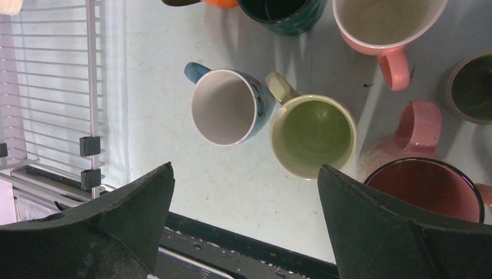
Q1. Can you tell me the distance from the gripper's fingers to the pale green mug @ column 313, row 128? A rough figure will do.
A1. roughly 8 in

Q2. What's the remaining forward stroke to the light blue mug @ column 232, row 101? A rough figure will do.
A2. Still 7 in.

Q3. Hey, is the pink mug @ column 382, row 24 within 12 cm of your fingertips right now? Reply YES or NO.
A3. NO

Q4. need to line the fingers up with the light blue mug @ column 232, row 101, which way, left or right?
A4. Left, that's it.

